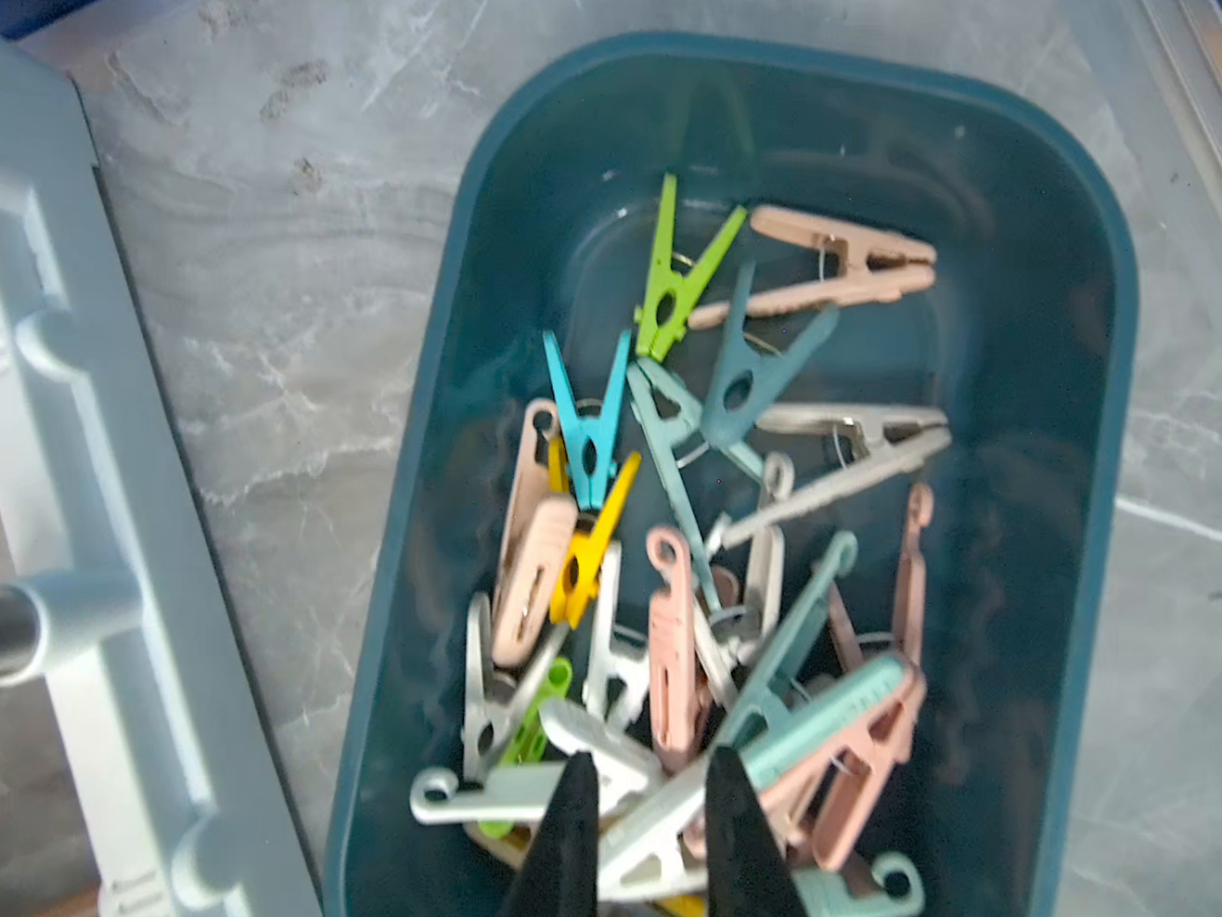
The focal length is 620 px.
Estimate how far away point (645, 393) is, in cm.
20.1
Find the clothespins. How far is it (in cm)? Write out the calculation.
Position in the image: (668, 645)
Opposite edges: (677, 530), (681, 768)
Size in pixels = sqrt((681 - 677)**2 + (768 - 530)**2) = 238 px
Physical size ~ 6.8 cm
Depth = focal length * physical size / size in pixels = 620 * 6.8 / 238 = 17.7 cm
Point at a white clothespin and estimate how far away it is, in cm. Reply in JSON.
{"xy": [650, 834], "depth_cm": 17.8}
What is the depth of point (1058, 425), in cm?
15.6
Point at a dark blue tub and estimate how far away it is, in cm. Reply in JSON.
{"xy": [1035, 203], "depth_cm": 15.9}
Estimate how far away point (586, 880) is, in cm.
7.6
